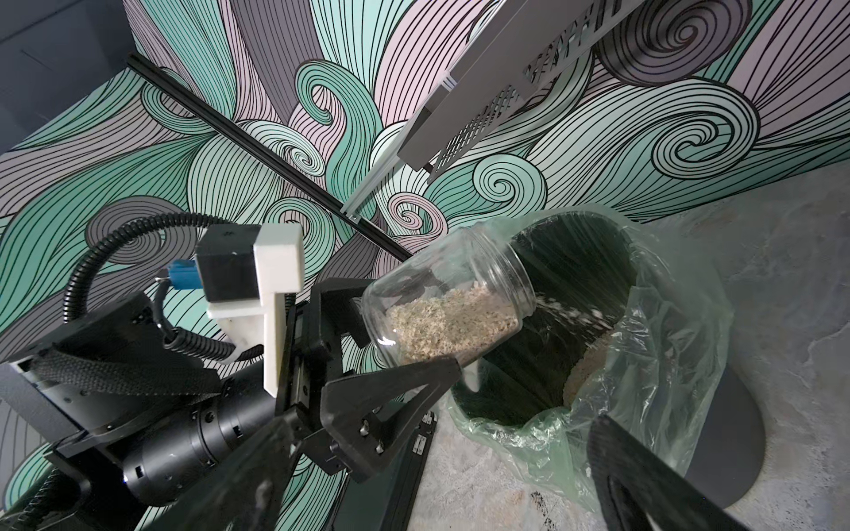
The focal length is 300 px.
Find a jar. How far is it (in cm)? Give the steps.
Position in the image: (453, 301)
Edge pixels: (379, 351), (518, 258)
Apparent span = sqrt((518 - 379)^2 + (351 - 258)^2) = 167 px
Physical span ≈ 10.9 cm
Distance from the camera = focal length * physical span / apparent span = 300 * 10.9 / 167 = 19.6 cm
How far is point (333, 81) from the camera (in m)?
0.546
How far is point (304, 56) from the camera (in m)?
0.528
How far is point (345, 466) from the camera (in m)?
0.183
